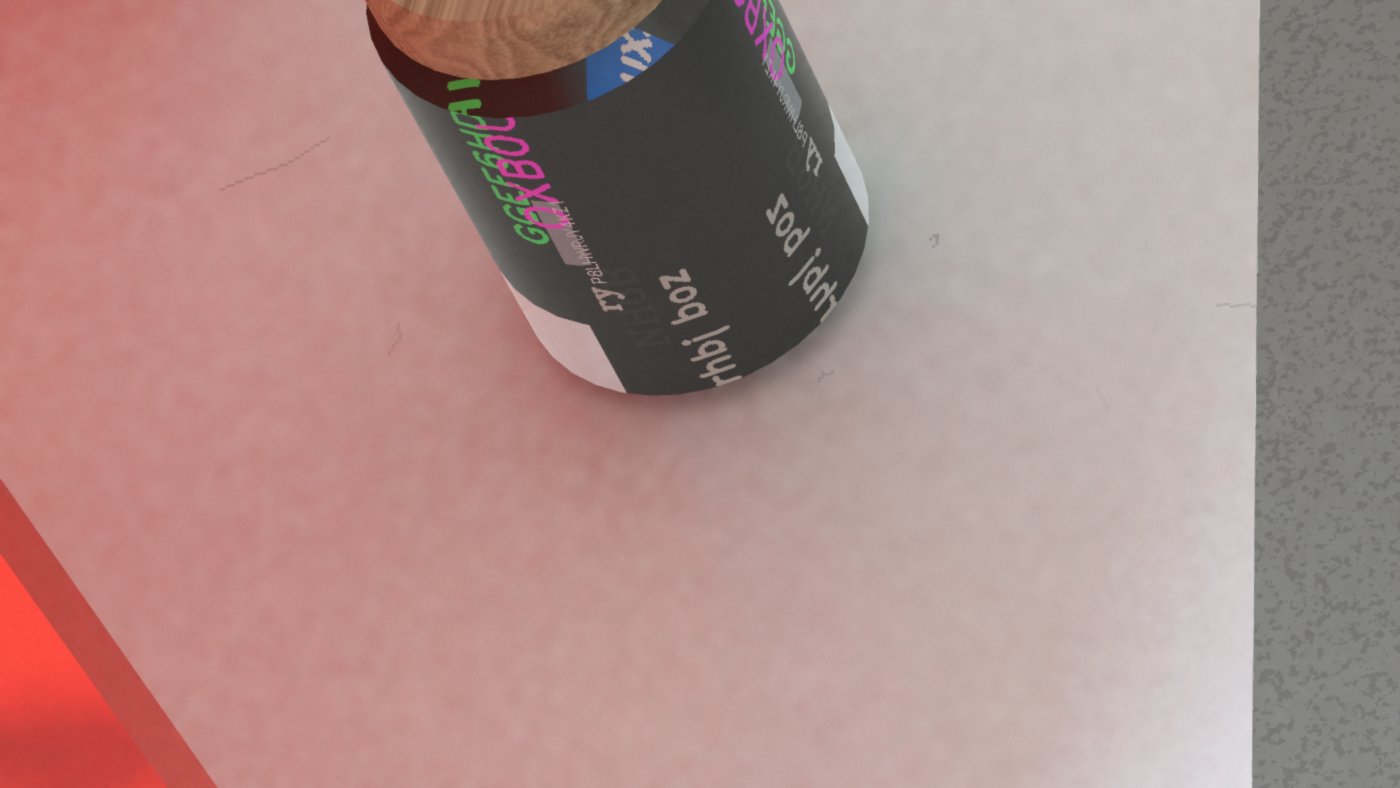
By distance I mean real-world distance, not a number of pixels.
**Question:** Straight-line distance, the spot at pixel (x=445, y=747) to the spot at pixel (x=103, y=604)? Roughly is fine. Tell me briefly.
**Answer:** 3 in or so.

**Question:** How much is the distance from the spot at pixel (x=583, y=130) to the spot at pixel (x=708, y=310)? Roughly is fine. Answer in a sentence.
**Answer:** That's roughly 2 in.

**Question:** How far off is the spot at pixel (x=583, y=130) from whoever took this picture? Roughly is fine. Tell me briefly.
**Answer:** 41 in.

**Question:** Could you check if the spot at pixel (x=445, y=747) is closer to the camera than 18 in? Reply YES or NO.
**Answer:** NO

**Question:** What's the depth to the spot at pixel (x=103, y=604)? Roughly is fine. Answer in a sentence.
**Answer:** The camera is 44 in from the spot at pixel (x=103, y=604).

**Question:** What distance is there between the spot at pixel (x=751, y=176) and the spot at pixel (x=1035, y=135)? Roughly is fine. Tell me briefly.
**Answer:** Best guess: 3 in.

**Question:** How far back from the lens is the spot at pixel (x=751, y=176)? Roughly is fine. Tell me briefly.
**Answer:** 42 in or so.

